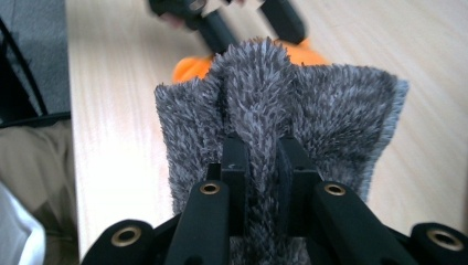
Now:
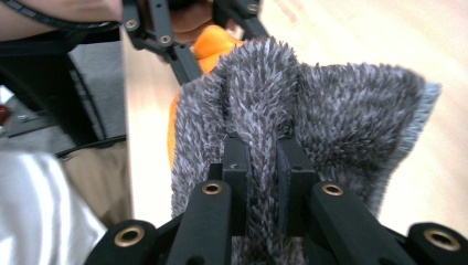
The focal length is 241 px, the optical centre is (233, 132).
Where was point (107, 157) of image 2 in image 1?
[45, 138]
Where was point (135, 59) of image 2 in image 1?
[83, 20]
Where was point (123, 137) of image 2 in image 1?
[67, 115]
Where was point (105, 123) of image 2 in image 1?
[44, 94]
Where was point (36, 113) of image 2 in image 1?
out of view
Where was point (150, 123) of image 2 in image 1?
[101, 102]
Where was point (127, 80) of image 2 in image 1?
[72, 47]
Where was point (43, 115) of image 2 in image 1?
out of view
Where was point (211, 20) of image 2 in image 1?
out of view
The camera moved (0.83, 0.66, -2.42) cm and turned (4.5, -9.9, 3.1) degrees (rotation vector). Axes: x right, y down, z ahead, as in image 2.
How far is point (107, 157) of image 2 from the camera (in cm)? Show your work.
Match in image 1: (45, 138)
Lens distortion: small
With the camera's turn undone = (45, 138) rotated by (-4.5, 9.9, -3.1) degrees = (105, 163)
Shift in y = 163 − 157 = 6 px, too small to triangulate
Depth by eye ≈ 35.4 cm
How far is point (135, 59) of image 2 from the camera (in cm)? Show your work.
Match in image 1: (83, 20)
Lens distortion: small
With the camera's turn undone = (83, 20) rotated by (-4.5, 9.9, -3.1) degrees = (134, 57)
Shift in y = 57 − 59 = -2 px, too small to triangulate
Depth by eye ≈ 34.5 cm
